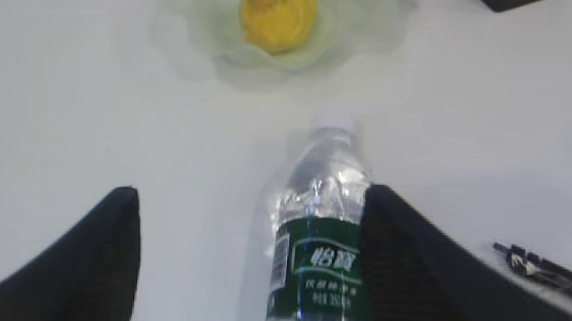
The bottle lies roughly 16.3 cm from the fingertips.
